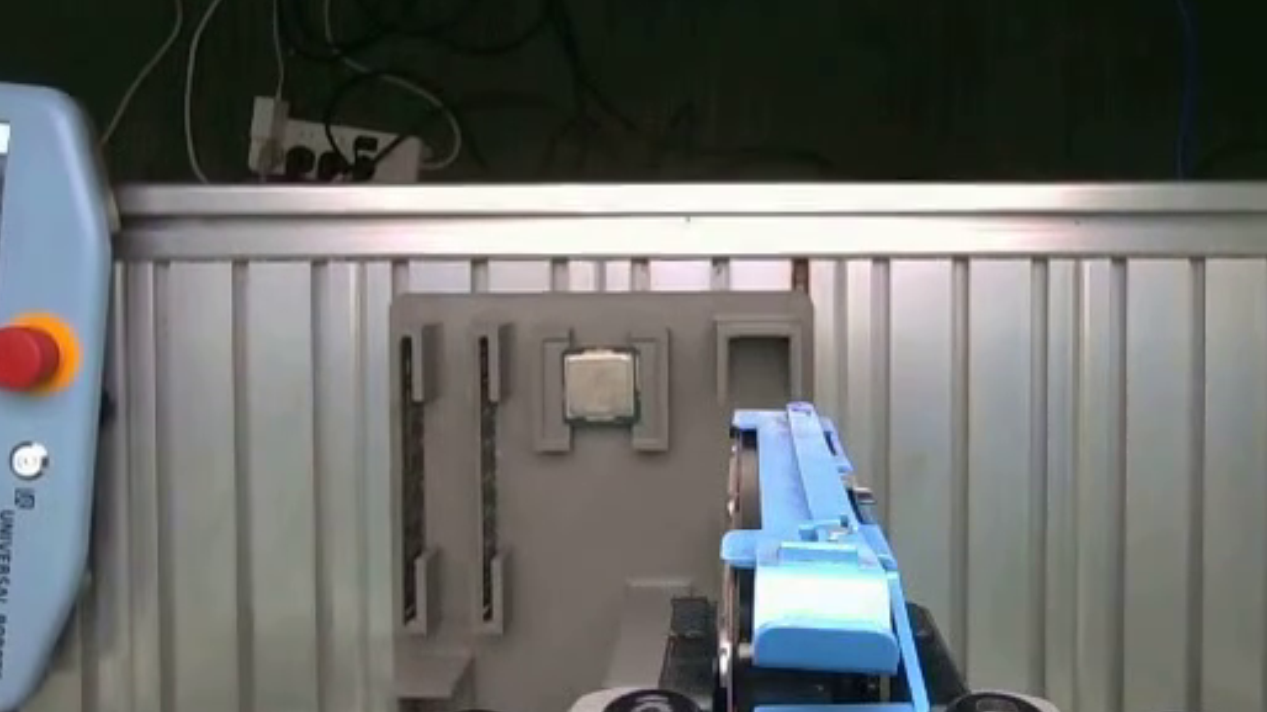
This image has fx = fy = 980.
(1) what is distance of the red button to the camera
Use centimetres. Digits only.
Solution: 42.9
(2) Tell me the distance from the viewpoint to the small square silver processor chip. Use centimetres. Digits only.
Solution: 46.5
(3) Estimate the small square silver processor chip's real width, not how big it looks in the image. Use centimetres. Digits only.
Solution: 3.4
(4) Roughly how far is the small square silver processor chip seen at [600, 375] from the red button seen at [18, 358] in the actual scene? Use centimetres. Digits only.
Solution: 25.7
